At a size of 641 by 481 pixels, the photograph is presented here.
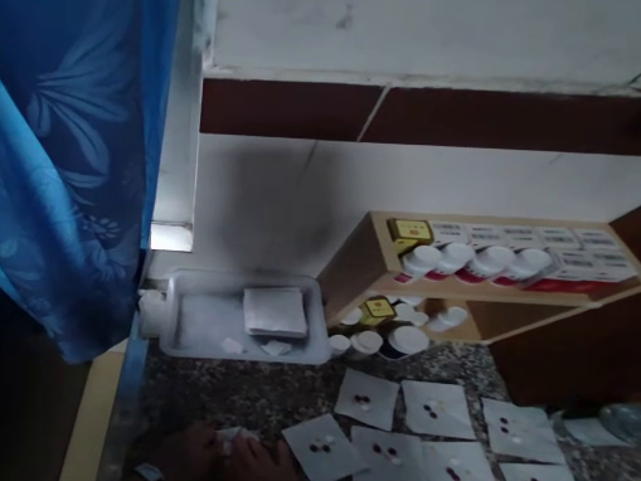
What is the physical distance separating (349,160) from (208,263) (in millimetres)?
333

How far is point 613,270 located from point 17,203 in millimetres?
685

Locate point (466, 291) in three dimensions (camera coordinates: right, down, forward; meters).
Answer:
(0.176, 0.088, 0.606)

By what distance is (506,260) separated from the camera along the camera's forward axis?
56.8 centimetres

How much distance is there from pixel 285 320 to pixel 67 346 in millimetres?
428

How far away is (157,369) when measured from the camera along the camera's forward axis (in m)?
0.606

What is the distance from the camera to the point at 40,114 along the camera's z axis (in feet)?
0.717

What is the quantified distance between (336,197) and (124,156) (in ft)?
0.978

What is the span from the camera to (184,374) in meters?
0.615

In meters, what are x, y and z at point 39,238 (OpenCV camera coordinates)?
(-0.335, -0.005, 0.410)

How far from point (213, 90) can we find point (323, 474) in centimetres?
66.6

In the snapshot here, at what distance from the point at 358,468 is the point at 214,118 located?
2.125ft

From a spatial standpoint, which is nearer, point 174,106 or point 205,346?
point 174,106

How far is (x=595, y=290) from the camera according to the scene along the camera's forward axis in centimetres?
63.7

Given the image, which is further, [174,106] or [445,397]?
[445,397]

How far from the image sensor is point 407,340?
69.5 cm

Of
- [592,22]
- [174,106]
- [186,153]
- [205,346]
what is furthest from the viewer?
[205,346]

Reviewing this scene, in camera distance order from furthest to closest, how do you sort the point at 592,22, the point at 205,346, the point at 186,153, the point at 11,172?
the point at 205,346
the point at 186,153
the point at 592,22
the point at 11,172

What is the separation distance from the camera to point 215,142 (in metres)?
0.427

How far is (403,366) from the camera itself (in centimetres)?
74.2

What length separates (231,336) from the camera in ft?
2.245

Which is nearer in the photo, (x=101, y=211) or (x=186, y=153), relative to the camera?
(x=101, y=211)

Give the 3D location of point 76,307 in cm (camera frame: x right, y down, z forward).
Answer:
(-41.0, 15.3, 59.3)
